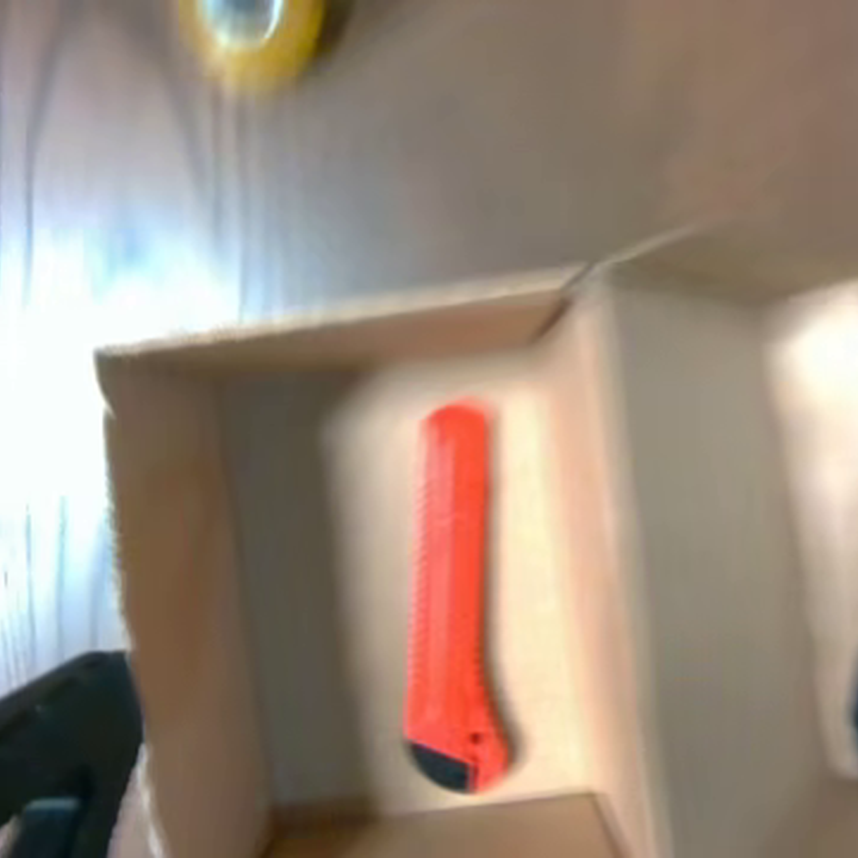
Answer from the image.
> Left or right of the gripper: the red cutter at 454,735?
left
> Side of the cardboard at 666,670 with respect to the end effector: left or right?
right
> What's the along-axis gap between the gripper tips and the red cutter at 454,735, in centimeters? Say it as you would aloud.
seventeen centimetres
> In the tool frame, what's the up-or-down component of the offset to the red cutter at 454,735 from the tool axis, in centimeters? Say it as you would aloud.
down by eighteen centimetres
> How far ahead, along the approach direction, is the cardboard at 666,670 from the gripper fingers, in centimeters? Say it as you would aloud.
eleven centimetres
